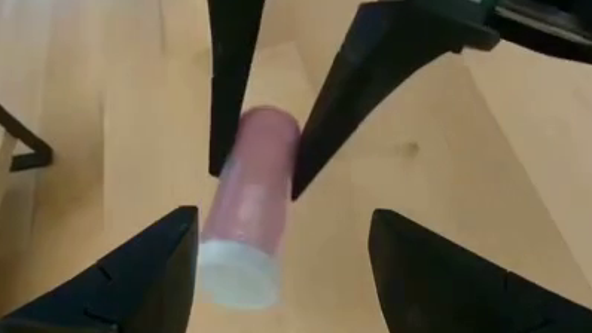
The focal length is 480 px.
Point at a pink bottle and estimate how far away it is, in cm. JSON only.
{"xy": [240, 281], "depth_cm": 12.6}
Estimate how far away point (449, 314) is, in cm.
7.1
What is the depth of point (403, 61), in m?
0.14
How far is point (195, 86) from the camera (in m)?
0.33
